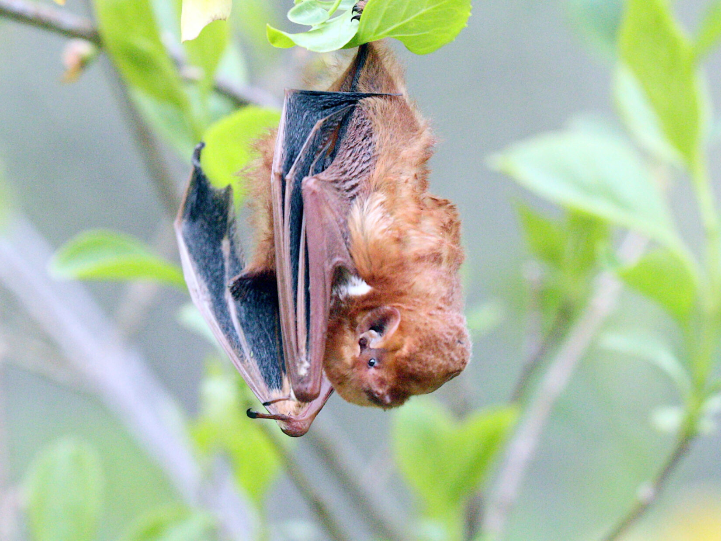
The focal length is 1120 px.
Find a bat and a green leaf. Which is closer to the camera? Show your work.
Bat: pixel (334, 253), depth ≈ 17.7 cm
Green leaf: pixel (591, 179), depth ≈ 20.5 cm
Depths: 17.7 < 20.5
Answer: bat
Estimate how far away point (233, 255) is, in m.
0.20
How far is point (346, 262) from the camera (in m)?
0.18
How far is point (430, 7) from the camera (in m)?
0.14
